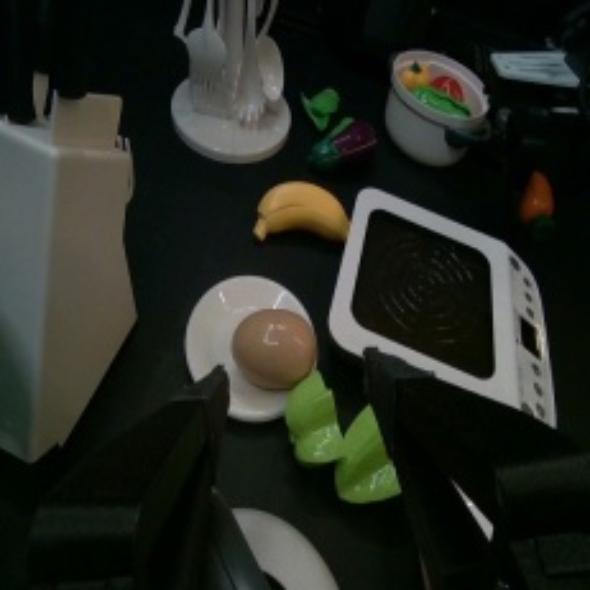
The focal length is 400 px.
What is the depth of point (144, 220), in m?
0.328
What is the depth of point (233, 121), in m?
0.391
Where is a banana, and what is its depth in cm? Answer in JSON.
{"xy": [302, 213], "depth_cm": 33.0}
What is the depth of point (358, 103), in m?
0.449
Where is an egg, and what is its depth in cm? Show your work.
Location: (274, 348)
Opposite edges: (233, 351), (315, 351)
Apparent span = 315 - 233 = 82 px
Actual span ≈ 5.2 cm
Depth = focal length · actual span / apparent span = 400 · 5.2 / 82 = 25.4 cm
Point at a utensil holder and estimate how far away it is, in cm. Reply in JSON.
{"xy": [228, 85], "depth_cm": 37.5}
